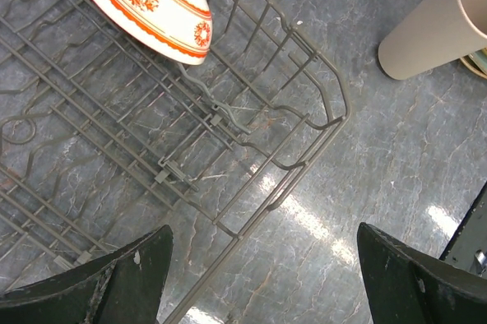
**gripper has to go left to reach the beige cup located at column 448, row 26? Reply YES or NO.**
NO

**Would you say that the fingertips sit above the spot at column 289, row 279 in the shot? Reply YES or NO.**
YES

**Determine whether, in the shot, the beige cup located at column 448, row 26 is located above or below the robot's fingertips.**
above

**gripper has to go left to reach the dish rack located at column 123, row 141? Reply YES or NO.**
YES

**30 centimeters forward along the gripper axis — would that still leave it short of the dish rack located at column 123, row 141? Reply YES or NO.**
NO

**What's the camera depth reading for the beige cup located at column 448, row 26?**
about 31.6 centimeters

